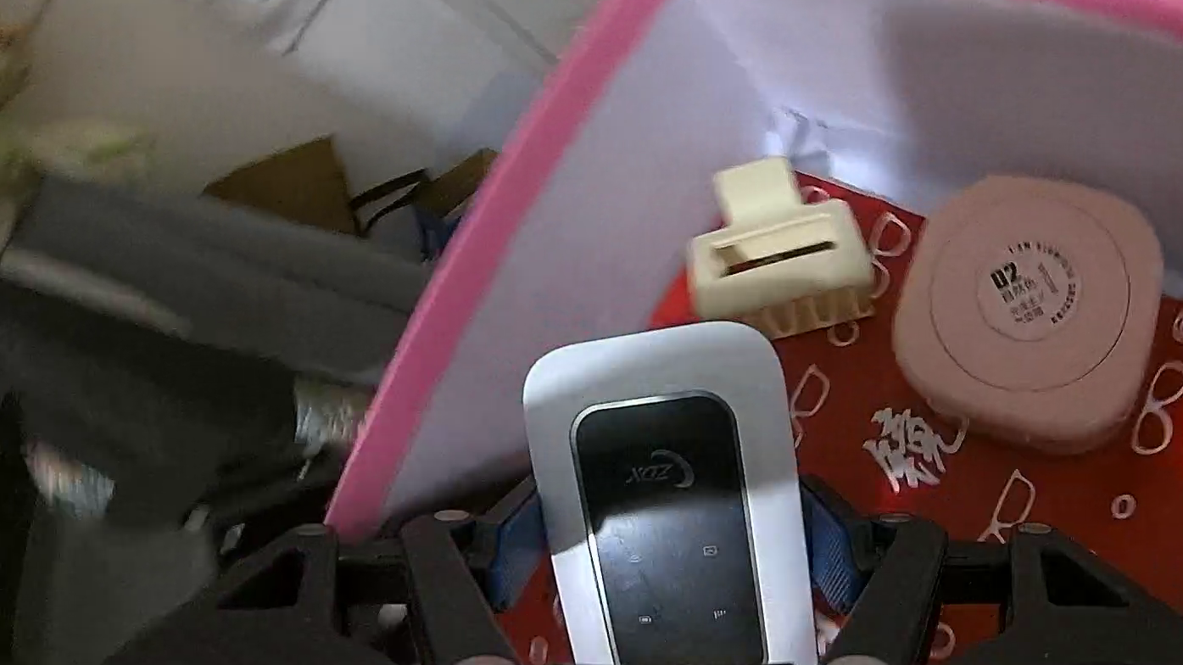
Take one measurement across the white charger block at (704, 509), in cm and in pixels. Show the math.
Actual size ≈ 5.0 cm
Edge pixels: (547, 533), (799, 496)
Size in pixels = √((799 − 547)² + (533 − 496)²) = 255 px
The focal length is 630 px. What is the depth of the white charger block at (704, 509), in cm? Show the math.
Distance = focal length × actual size / size in pixels = 630 × 5.0 / 255 = 12.4 cm
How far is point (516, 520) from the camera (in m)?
0.110
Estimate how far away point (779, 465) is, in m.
0.118
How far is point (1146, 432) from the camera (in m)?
0.119
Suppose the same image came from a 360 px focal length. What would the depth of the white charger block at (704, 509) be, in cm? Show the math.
Distance = focal length × actual size / size in pixels = 360 × 5.0 / 255 = 7.1 cm
